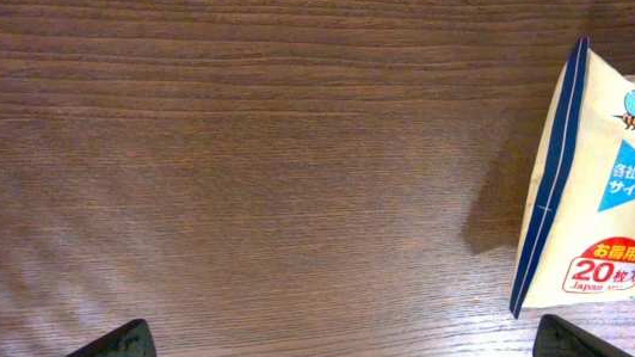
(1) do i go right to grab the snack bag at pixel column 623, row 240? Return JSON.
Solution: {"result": true}
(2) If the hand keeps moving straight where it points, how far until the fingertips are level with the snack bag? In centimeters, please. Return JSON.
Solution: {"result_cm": 8.8}
